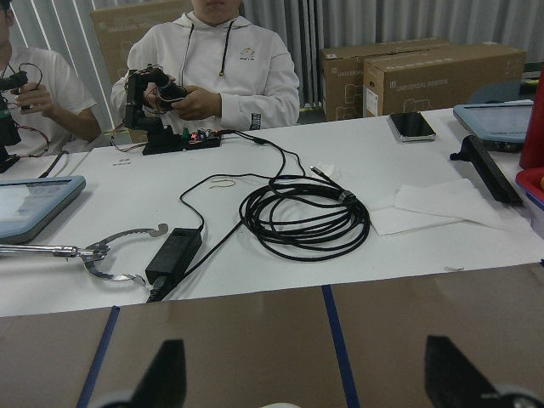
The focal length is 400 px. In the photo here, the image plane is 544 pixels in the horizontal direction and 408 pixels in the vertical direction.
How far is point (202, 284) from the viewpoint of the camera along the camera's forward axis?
1.896 feet

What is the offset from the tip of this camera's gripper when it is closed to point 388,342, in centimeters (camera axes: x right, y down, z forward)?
(9.6, 7.4, 21.3)

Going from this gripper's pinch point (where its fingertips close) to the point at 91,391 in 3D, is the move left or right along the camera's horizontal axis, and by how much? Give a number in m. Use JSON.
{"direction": "left", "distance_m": 0.180}

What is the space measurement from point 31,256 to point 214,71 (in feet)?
2.633

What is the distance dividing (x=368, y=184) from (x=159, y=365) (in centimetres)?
68.1

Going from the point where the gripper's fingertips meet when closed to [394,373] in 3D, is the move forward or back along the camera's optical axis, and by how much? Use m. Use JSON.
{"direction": "forward", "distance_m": 0.186}

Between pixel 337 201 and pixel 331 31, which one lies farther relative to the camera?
pixel 331 31

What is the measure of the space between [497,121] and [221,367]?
0.803m

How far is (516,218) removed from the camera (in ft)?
2.046

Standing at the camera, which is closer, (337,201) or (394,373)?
(394,373)

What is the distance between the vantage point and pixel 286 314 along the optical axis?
1.360 ft

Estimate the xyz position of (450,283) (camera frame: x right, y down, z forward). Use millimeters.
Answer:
(190, 86, 427)

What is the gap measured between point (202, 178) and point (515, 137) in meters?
0.648

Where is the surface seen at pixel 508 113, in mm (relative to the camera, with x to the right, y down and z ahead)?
(535, -207, 898)

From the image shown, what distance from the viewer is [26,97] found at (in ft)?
3.645

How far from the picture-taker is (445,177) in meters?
0.754

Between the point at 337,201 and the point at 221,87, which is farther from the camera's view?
the point at 221,87

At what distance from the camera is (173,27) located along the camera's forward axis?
1296 mm

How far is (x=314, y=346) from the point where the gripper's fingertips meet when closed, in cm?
23.3

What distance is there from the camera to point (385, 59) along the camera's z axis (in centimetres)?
256.5

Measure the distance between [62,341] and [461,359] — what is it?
16.35 inches

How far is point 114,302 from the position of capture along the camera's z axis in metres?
0.564

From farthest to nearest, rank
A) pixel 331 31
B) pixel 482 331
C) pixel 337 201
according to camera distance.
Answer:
pixel 331 31, pixel 337 201, pixel 482 331

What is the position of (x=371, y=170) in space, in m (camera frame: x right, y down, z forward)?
(0.199, -0.069, 0.809)

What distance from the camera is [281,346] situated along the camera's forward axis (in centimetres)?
38.2

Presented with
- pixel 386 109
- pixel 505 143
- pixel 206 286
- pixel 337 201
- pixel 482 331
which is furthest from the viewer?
pixel 386 109

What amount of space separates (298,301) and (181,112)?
2.792ft
